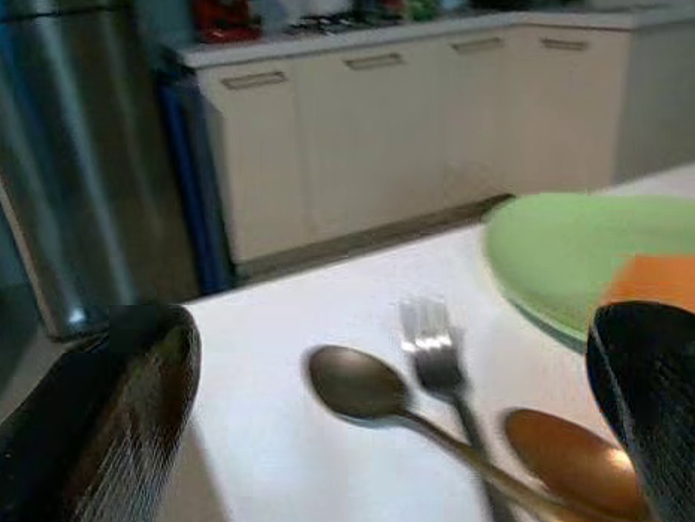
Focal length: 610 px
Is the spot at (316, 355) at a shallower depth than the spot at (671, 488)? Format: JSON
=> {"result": false}
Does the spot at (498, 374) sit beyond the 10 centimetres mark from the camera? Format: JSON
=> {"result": true}
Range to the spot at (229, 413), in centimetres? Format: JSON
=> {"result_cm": 28.4}
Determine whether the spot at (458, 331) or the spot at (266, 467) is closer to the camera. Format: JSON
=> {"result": "spot at (266, 467)"}
